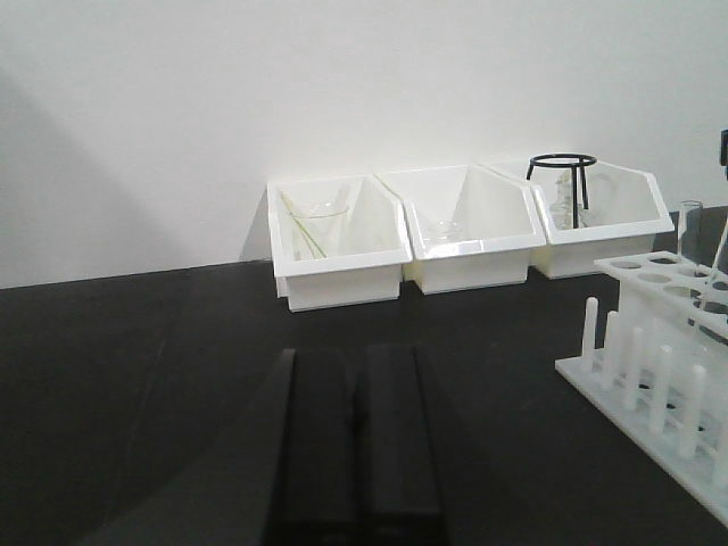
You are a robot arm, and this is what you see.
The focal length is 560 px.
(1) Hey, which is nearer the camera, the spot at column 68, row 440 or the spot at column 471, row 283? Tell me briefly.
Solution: The closer one is the spot at column 68, row 440.
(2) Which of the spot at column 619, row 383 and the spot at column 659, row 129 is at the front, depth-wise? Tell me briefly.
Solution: The spot at column 619, row 383 is nearer.
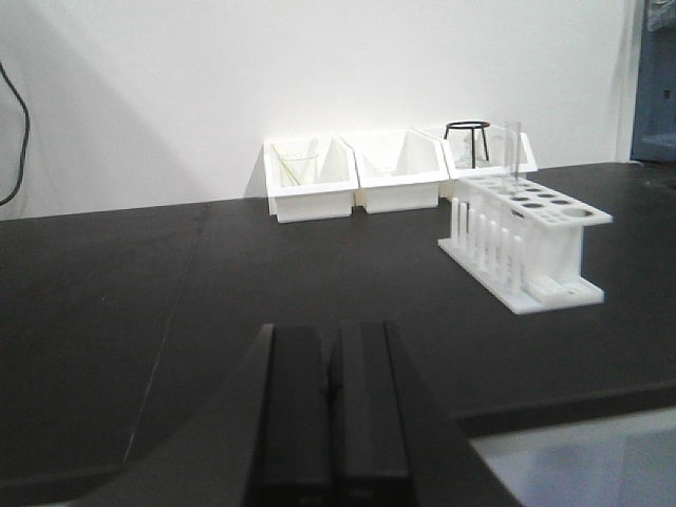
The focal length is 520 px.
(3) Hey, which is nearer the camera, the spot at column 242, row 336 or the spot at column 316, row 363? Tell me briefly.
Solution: The closer one is the spot at column 316, row 363.
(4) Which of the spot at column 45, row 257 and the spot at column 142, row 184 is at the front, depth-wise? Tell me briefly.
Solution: The spot at column 45, row 257 is nearer.
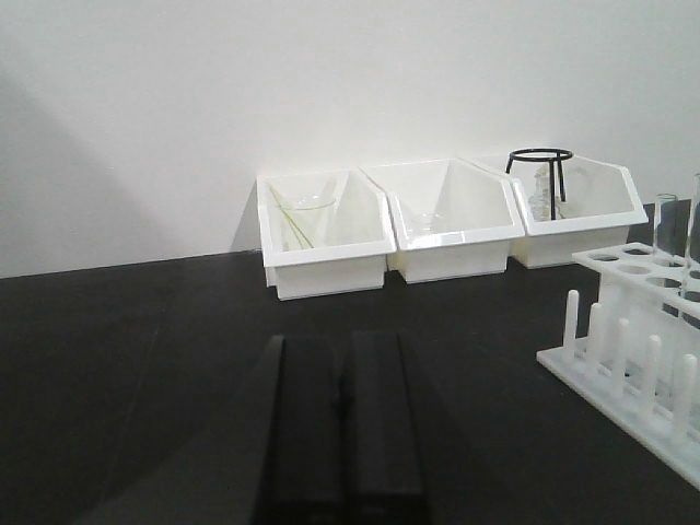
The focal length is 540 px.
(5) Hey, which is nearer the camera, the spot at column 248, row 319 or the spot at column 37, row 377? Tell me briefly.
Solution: The closer one is the spot at column 37, row 377.
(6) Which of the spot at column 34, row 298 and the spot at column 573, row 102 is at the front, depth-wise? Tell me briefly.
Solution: The spot at column 34, row 298 is nearer.
